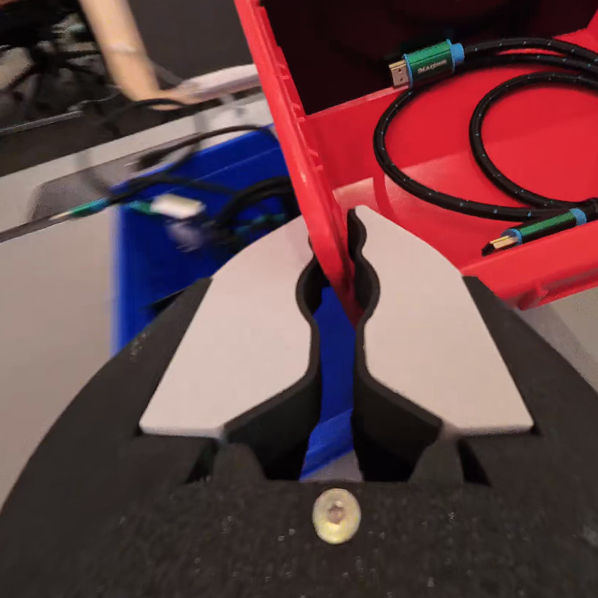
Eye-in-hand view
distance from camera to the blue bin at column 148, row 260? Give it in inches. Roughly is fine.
The blue bin at column 148, row 260 sits about 15 in away.
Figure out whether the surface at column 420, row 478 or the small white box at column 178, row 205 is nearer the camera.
The surface at column 420, row 478 is closer.
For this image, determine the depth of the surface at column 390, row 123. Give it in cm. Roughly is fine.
Looks like 21 cm.
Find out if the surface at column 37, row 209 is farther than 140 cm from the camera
No
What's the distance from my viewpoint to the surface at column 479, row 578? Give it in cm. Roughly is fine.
Somewhere near 5 cm.
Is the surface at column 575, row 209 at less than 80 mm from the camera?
No
